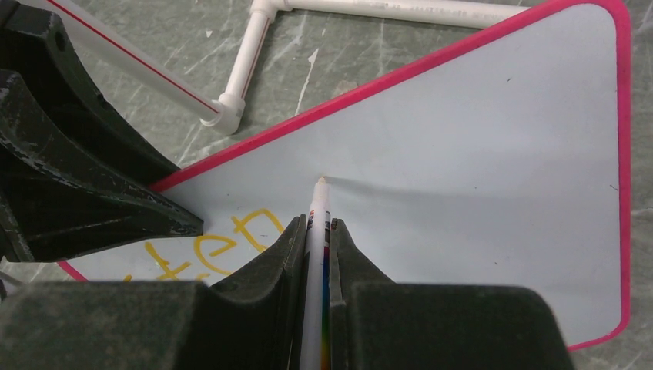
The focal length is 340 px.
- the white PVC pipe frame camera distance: 40 cm.
